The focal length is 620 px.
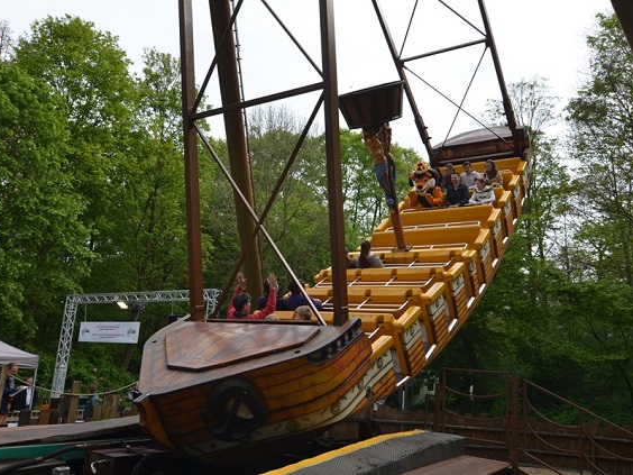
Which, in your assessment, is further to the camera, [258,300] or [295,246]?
[295,246]

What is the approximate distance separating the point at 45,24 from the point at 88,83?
2.51 metres

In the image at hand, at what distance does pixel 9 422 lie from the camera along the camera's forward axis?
360 inches

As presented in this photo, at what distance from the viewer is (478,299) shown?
296 inches

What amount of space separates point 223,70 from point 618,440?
1029cm

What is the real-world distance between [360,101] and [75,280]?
730 inches

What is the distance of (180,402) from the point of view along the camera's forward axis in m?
3.30

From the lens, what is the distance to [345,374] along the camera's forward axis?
12.5 feet

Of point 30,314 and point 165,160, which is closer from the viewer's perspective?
point 30,314

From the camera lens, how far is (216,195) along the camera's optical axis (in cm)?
2624

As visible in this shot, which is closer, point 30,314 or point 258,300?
point 258,300

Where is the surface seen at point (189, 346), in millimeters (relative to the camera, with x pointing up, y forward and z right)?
(-696, 3995, -813)

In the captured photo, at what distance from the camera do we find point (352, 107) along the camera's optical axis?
20.4 ft

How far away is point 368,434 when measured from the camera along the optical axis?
4.72 metres

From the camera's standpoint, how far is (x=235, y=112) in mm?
5887

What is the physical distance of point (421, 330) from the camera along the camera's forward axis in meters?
5.91

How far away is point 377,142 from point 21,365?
900cm

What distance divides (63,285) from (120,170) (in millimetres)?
5907

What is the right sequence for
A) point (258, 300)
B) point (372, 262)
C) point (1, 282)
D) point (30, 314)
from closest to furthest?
1. point (258, 300)
2. point (372, 262)
3. point (1, 282)
4. point (30, 314)

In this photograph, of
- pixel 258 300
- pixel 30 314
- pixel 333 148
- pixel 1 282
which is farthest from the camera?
pixel 30 314

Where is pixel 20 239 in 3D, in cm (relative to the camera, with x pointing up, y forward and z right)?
(-7, 1885, -888)

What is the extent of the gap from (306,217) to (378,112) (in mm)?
19418

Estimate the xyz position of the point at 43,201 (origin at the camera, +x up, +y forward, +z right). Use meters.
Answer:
(1.08, 18.95, -8.25)
